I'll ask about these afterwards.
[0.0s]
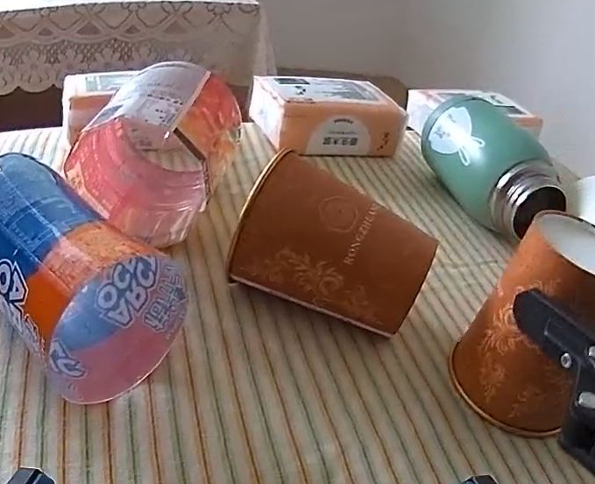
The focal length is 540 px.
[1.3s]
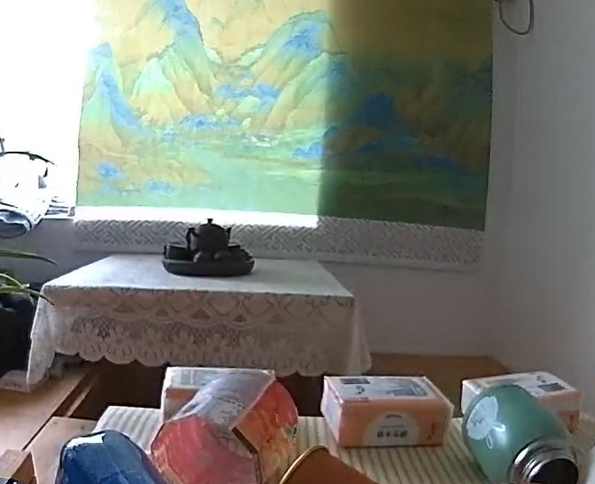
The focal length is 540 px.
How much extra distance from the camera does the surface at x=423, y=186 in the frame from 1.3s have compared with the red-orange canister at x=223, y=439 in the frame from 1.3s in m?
1.582
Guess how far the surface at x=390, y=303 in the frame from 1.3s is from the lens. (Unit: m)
1.944
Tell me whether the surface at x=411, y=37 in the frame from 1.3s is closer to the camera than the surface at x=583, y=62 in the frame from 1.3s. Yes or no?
no
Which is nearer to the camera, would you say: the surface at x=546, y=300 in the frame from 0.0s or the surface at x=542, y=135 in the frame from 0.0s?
surface at x=546, y=300 in the frame from 0.0s
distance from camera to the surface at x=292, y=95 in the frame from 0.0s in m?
0.429
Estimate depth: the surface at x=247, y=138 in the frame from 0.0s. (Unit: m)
0.454
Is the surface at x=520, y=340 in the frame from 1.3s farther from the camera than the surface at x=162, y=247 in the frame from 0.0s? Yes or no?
yes
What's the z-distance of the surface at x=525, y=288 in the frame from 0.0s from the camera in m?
0.210
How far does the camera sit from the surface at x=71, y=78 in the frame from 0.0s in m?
0.416
